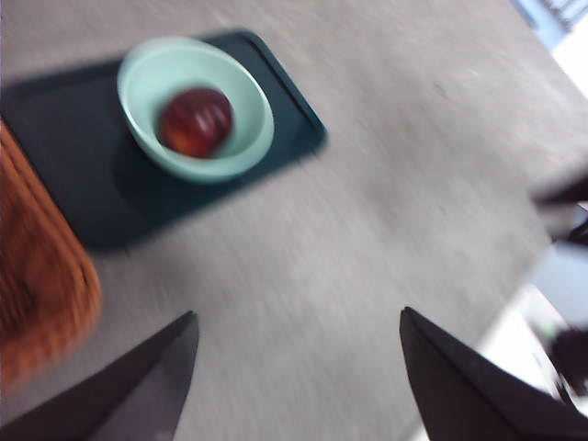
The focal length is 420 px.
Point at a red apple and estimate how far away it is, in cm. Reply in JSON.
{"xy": [197, 118], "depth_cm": 33.8}
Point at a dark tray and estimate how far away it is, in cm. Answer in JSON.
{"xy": [115, 197], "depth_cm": 33.7}
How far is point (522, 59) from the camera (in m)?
0.73
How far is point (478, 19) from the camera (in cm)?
71.9
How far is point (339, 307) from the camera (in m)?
0.39
